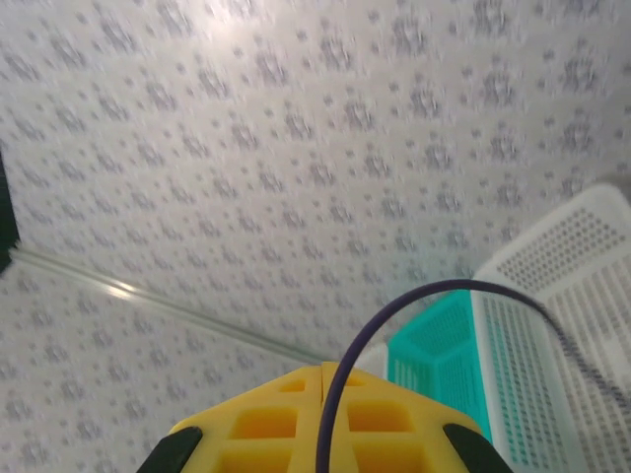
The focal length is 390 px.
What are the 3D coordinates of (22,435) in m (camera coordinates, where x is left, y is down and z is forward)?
(0.539, 0.363, 0.699)

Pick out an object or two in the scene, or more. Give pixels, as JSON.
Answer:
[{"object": "thin dark cable", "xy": [414, 294]}]

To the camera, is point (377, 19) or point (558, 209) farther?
point (558, 209)

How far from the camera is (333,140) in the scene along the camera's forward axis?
555 millimetres

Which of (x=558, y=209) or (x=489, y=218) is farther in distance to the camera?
(x=489, y=218)

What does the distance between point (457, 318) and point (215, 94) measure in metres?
0.575

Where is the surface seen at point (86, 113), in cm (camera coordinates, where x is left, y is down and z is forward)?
(35.5, -19.0, 58.7)

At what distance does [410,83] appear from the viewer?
478 millimetres

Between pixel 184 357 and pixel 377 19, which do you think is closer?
pixel 377 19

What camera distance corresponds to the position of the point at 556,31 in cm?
41.4

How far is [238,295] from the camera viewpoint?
88.2 centimetres

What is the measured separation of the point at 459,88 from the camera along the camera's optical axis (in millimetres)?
473

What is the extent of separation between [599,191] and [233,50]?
0.508 m

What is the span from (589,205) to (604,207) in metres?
0.018

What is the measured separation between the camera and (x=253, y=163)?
60.7cm

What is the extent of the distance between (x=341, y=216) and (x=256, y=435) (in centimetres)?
59.3

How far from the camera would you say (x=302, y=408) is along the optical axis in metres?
0.070

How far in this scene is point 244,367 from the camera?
950mm
